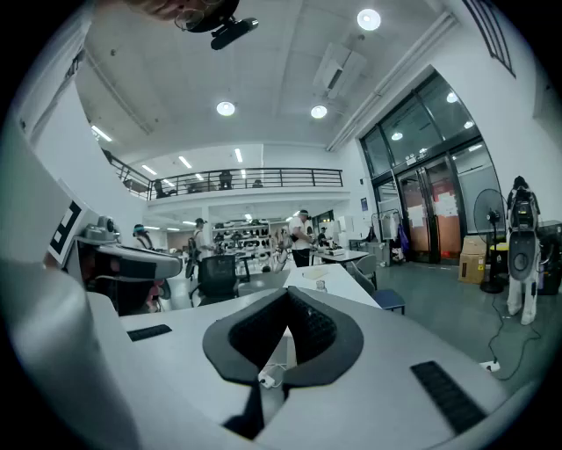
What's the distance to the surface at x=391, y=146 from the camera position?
2839 millimeters
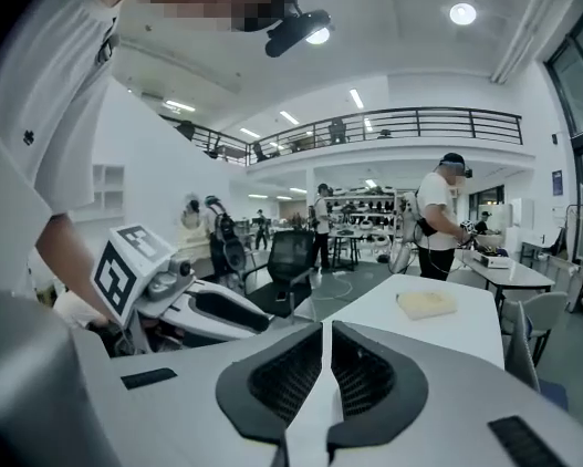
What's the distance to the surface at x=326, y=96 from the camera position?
3609 millimeters
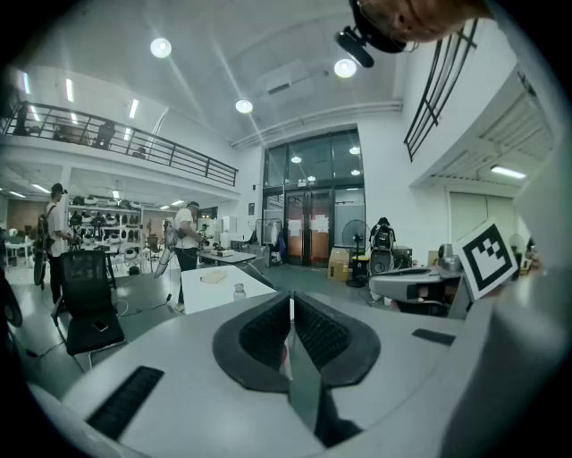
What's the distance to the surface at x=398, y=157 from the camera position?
2677 millimeters
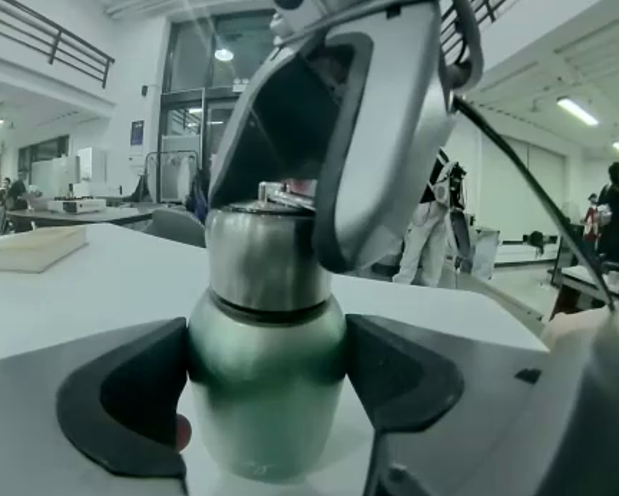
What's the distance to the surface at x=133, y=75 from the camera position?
2215 millimeters
